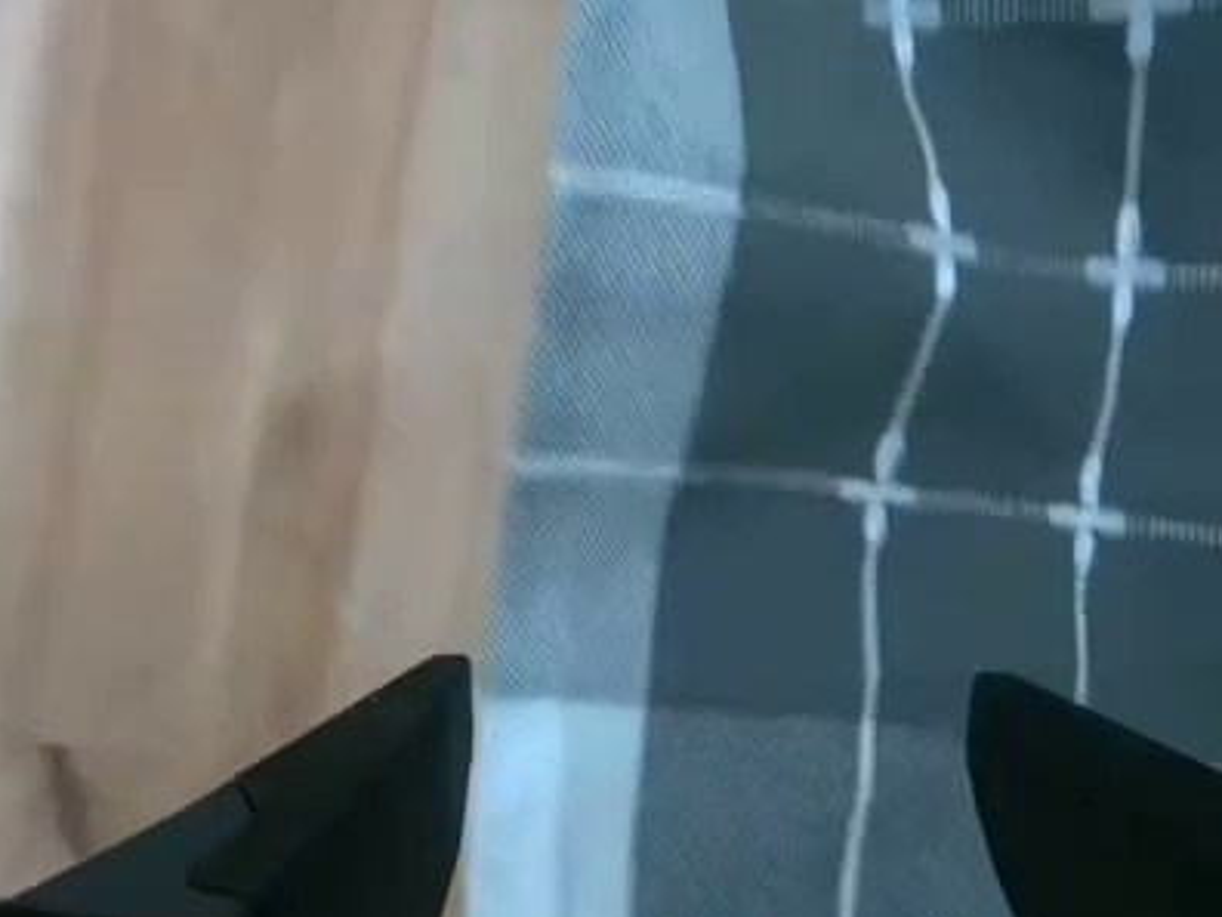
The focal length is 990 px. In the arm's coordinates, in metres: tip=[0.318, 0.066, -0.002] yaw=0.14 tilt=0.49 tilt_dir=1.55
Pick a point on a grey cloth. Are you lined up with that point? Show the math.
Grey cloth: at (819, 532)
Spot straight below the gripper: (710, 696)
Gap right in the image ~ 0.014 m
Gap up in the image ~ 0.020 m
Image right, in the arm's axes = (cos(yaw), sin(yaw)) = (cos(0.14), sin(0.14)) = (0.990, 0.140)
Image up, in the arm's axes = (-sin(yaw), cos(yaw)) = (-0.140, 0.990)
Move = gap right * image right + gap up * image up = 0.014 * (0.990, 0.140) + 0.020 * (-0.140, 0.990) = (0.011, 0.022) m
New position = tip + move = (0.318, 0.066) + (0.011, 0.022) = (0.329, 0.088) m
Length of the move = sqrt(0.011**2 + 0.022**2) = 0.025 m
Lined up (within 0.02 m)? 0.025 >= 0.02, so no
